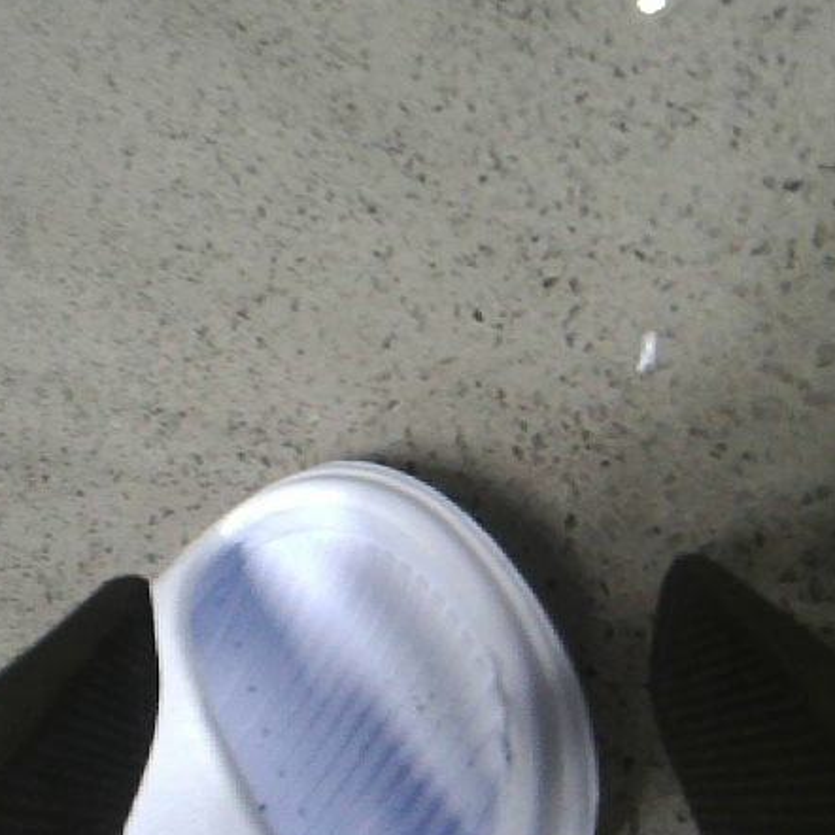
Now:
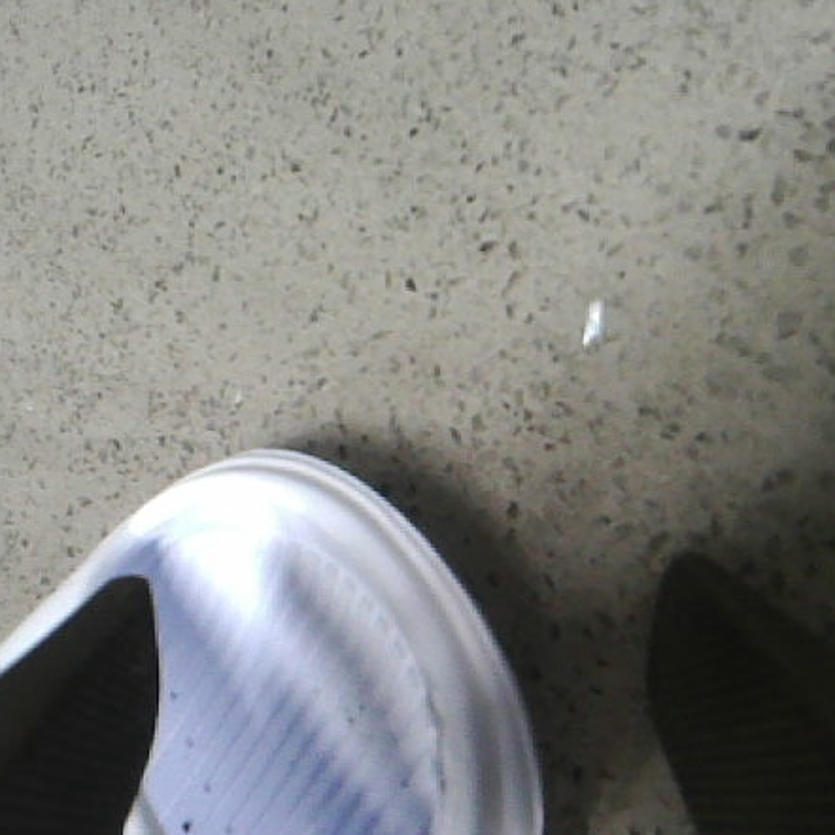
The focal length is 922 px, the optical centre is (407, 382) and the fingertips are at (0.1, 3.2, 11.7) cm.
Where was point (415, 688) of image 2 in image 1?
[483, 674]
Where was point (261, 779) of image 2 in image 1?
[334, 763]
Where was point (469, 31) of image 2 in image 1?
[536, 89]
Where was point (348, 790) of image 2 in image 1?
[416, 771]
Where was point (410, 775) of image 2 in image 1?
[477, 754]
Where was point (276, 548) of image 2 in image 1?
[353, 549]
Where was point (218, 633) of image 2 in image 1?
[295, 629]
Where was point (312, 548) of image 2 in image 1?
[387, 549]
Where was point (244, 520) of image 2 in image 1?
[323, 524]
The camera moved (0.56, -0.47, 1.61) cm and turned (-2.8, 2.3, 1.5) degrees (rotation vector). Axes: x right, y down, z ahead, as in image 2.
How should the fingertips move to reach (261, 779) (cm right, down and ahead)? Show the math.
In image 1: (334, 763)
Lens distortion: small
Corrected for the turn = (334, 763) rotated by (2.8, -2.3, -1.5) degrees = (308, 715)
Shift in y = 715 - 779 = -64 px
Pixels from centre = 715 - 382 = 333 px
Depth = (focal length * move down - pixels from centre * move ahead) / shift = (922 * (-0.47) - 333 * 1.61) / (-64) = (-433.34 - 536.13) / (-64) = -969.47 / (-64) = 15.1 cm
Right of the camera = (x - centre x) * depth / focal length = (261 - 407) * 15.1 / 922 = -2.4 cm
Down from the camera = (y - centre y) * depth / focal length = (779 - 382) * 15.1 / 922 = 6.5 cm
From the fingertips = (right, down, depth) - fingertips = (-2.4, 6.5, 15.1) - (0.1, 3.2, 11.7) = (-2.5, 3.3, 3.4) cm
Between the fingers? no
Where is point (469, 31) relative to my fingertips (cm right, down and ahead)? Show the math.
In image 1: (536, 89)
Lens distortion: small
Corrected for the turn = (536, 89) rotated by (2.8, -2.3, -1.5) degrees = (492, 37)
Shift in x = 492 - 469 = 23 px
Pixels from centre = 492 - 407 = 85 px
Depth = (focal length * move right - pixels from centre * move ahead) / shift = (922 * 0.56 - 85 * 1.61) / 23 = (516.32 - 136.85) / 23 = 379.47 / 23 = 16.5 cm
Right of the camera = (x - centre x) * depth / focal length = (469 - 407) * 16.5 / 922 = 1.1 cm
Down from the camera = (y - centre y) * depth / focal length = (31 - 382) * 16.5 / 922 = -6.3 cm
From the fingertips = (right, down, depth) - fingertips = (1.1, -6.3, 16.5) - (0.1, 3.2, 11.7) = (1.0, -9.5, 4.8) cm
Between the fingers? no
